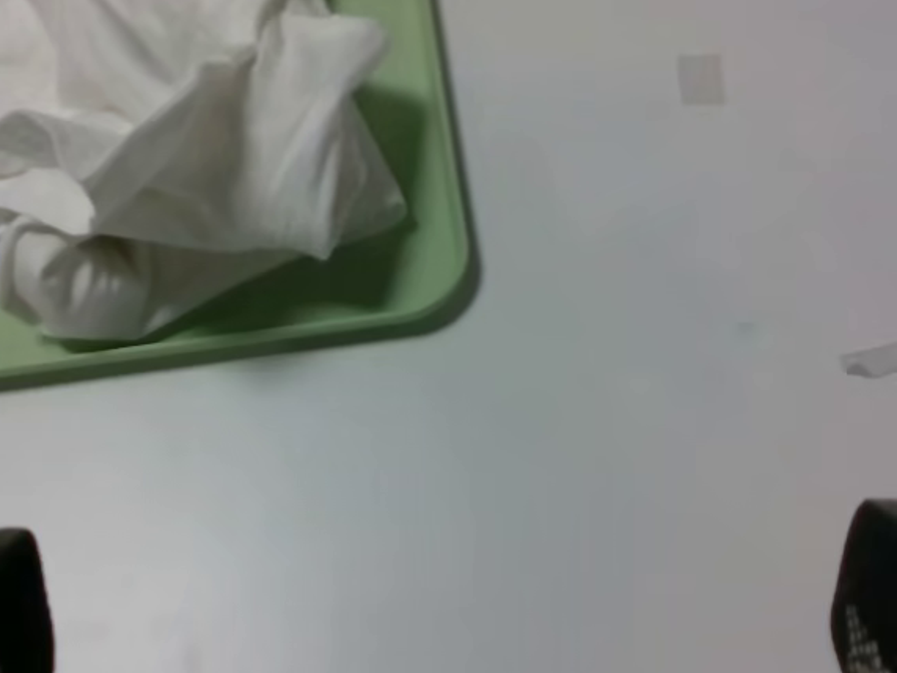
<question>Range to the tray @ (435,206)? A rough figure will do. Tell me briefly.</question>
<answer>About 424 mm from the camera.</answer>
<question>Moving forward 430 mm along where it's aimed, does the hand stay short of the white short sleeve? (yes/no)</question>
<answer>No</answer>
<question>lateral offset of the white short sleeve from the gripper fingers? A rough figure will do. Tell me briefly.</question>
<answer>About 79 mm left.</answer>
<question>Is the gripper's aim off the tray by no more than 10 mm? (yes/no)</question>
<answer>No</answer>
